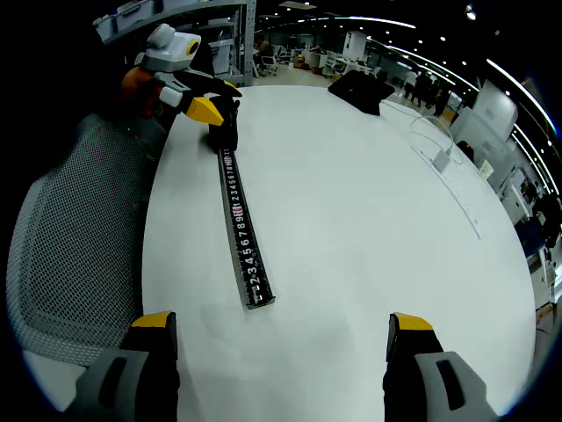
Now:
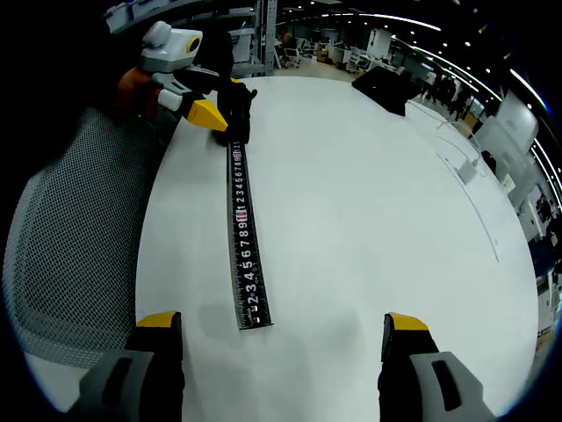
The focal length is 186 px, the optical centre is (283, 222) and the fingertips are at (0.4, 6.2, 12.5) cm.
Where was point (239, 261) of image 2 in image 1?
[239, 249]
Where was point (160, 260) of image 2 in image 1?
[162, 263]
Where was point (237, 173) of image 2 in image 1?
[230, 176]
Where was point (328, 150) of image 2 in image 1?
[310, 152]
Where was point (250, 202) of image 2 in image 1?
[244, 200]
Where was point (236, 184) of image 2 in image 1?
[230, 185]
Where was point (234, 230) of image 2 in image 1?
[232, 223]
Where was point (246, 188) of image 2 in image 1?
[239, 188]
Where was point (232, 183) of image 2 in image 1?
[226, 185]
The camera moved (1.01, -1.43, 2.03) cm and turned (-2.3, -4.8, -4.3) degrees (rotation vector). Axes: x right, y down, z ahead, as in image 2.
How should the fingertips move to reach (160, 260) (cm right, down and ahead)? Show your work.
In image 1: (162, 263)
Lens distortion: too large to triangulate
Depth by eye ≈ 15.2 cm
Right of the camera ≈ -12.1 cm
Down from the camera ≈ 3.7 cm
Offset = (right, down, depth) - fingertips = (-12.1, 3.7, 15.2) - (0.4, 6.2, 12.5) = (-12.5, -2.5, 2.7) cm
Between the fingers? no
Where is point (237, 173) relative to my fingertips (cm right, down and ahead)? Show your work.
In image 1: (230, 176)
Lens distortion: small
Without the rotation = (230, 176) rotated by (2.3, 4.8, 4.3) degrees = (250, 166)
Shift in x = 250 - 237 = 13 px
Pixels from centre = 250 - 283 = -33 px
Depth = (focal length · move right - pixels from centre · move ahead) / shift = (186 · 1.01 - (-33) · 2.03) / 13 = (187.86 - (-66.99)) / 13 = 254.85 / 13 = 19.6 cm
Right of the camera ≈ -5.0 cm
Down from the camera ≈ -5.4 cm
Offset = (right, down, depth) - fingertips = (-5.0, -5.4, 19.6) - (0.4, 6.2, 12.5) = (-5.4, -11.6, 7.1) cm
Between the fingers? no
